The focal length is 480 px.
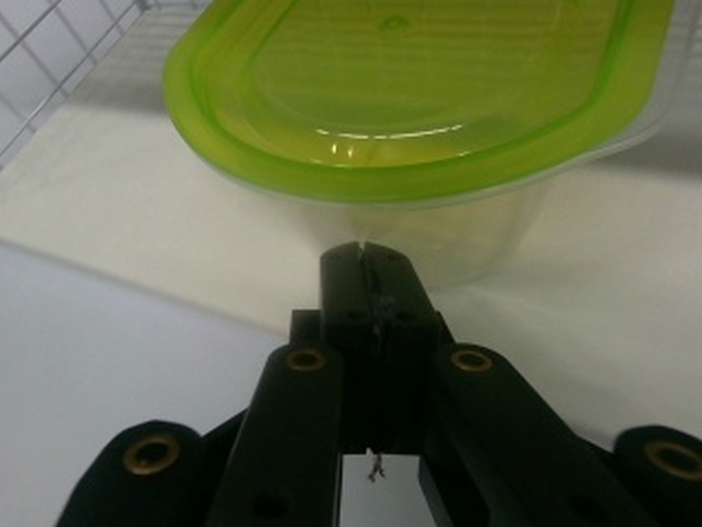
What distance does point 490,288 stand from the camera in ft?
0.44

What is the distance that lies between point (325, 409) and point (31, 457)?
137 mm

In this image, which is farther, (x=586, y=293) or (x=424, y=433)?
(x=586, y=293)

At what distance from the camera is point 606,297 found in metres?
0.13

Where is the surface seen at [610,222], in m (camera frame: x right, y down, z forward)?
(0.072, -0.011, 0.139)

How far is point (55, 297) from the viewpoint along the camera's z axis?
179 millimetres

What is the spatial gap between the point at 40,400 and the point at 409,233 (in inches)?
5.40

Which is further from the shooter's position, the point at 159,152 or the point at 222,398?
the point at 159,152

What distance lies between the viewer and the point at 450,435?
6.8 centimetres

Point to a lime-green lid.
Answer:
[409, 99]

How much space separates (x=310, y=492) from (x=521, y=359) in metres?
0.09

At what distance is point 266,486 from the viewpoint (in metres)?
0.05

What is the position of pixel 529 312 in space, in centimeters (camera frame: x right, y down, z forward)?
(4.7, 1.3, 13.0)

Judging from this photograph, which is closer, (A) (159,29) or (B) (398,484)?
(B) (398,484)

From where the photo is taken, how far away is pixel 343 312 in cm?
8.2

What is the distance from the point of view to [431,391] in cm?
7.6

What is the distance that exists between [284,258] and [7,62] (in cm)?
27.4

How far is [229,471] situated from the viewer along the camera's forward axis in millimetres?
52
